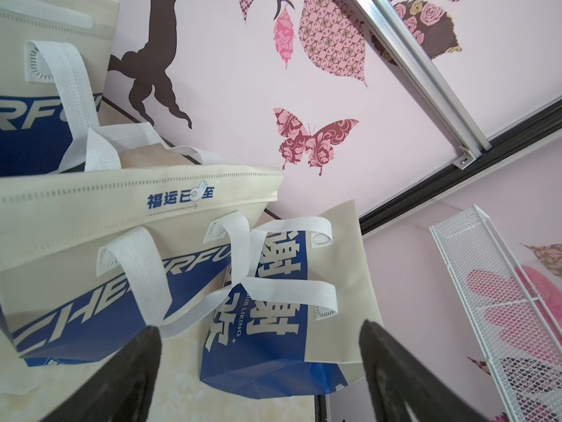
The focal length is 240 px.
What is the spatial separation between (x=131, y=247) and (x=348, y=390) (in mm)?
544

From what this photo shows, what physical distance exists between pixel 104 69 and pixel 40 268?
186 mm

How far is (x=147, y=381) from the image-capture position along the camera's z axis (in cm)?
8.3

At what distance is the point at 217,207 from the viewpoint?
20.0 centimetres

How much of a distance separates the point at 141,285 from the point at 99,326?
0.091m

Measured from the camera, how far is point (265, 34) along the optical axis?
0.404m

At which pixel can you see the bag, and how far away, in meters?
(77, 226), 0.118 meters

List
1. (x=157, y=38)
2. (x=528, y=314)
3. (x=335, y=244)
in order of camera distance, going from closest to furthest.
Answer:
1. (x=335, y=244)
2. (x=528, y=314)
3. (x=157, y=38)

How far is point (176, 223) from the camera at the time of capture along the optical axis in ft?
0.585

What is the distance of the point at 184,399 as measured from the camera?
1.034 feet

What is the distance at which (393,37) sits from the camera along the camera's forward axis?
37.9 centimetres

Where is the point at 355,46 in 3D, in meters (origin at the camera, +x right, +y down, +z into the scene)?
(0.128, -0.266, 0.414)

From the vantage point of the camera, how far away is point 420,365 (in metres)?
0.075

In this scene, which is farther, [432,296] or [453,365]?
[432,296]

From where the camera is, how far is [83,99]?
184 millimetres

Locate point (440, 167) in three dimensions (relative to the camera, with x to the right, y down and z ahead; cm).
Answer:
(35.3, -9.3, 56.2)

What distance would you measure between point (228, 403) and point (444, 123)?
602 mm

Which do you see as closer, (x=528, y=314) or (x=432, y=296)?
(x=528, y=314)
